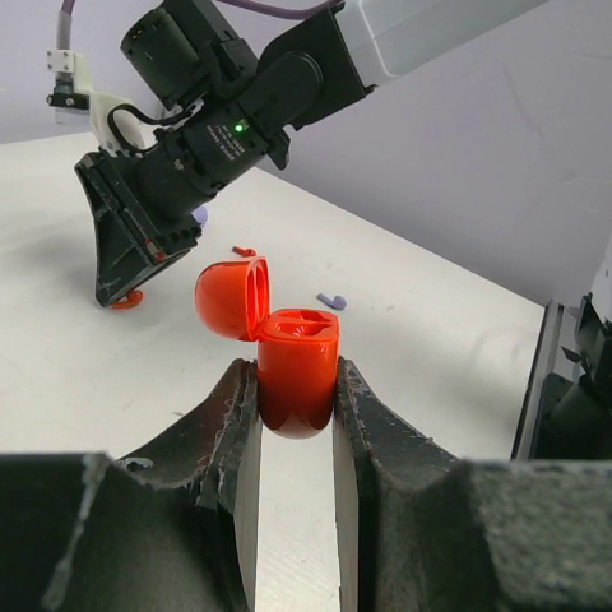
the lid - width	20 millimetres
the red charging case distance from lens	120 millimetres
